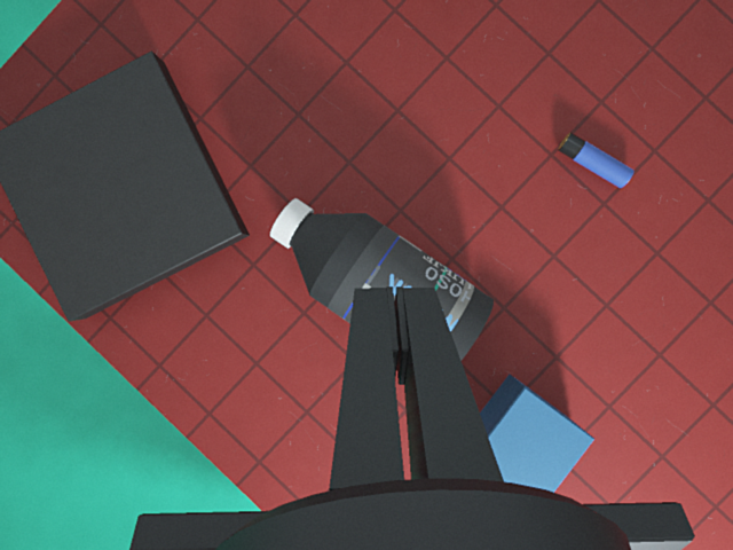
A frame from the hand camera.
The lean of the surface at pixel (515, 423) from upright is 90 degrees.
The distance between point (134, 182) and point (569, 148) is 0.30 m.
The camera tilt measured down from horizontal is 88 degrees.
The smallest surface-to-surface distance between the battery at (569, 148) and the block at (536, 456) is 0.15 m.
